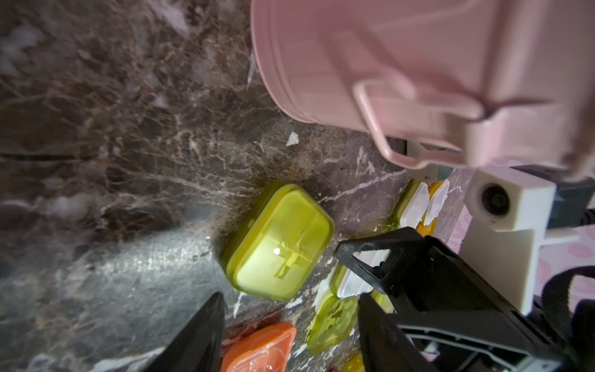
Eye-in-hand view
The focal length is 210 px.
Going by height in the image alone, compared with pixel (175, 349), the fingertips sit higher.
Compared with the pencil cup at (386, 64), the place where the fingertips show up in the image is lower.
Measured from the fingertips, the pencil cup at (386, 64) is 9 cm away.
